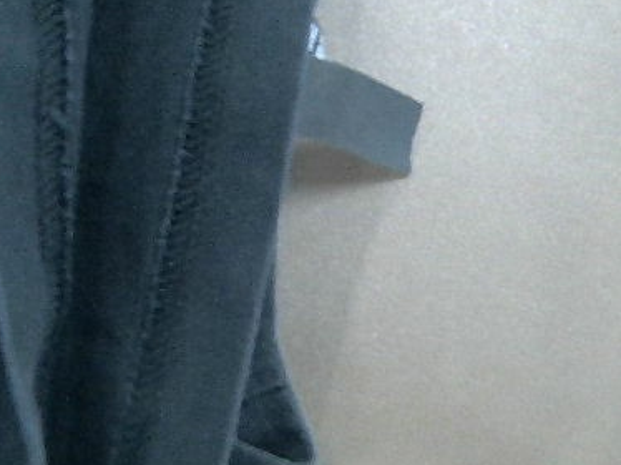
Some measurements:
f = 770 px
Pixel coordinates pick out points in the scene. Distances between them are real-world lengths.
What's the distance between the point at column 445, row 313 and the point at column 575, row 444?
4.1 centimeters
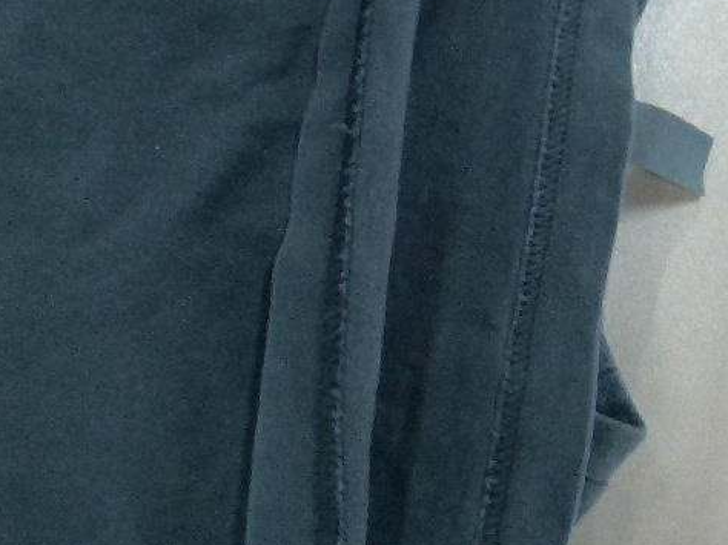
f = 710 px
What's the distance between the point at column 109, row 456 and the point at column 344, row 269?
6.7 centimeters
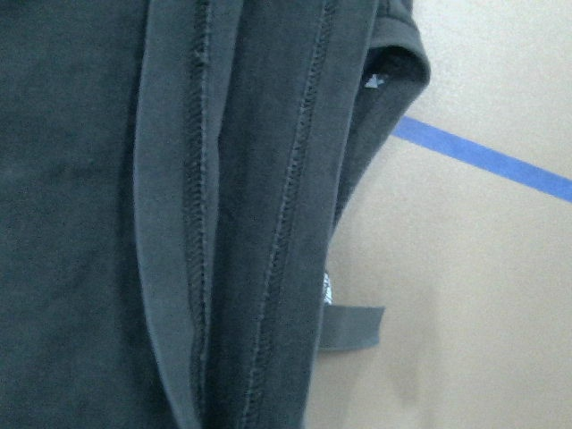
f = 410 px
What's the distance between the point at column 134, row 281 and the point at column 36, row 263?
3.2 centimeters
